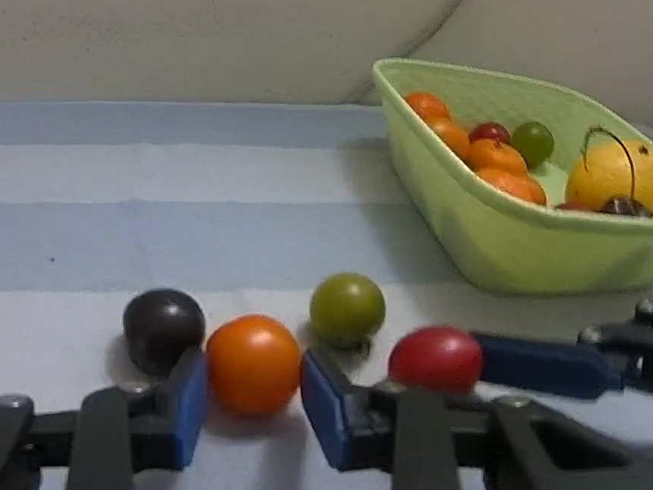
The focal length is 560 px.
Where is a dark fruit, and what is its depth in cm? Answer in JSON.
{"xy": [163, 321], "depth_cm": 16.3}
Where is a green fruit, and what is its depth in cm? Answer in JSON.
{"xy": [347, 307], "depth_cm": 17.9}
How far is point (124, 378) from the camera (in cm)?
16.9
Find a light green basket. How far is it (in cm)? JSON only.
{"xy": [506, 242], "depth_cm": 20.1}
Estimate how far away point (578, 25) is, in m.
0.38
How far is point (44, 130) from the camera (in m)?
0.30
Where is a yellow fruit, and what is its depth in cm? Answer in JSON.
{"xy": [599, 178], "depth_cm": 24.0}
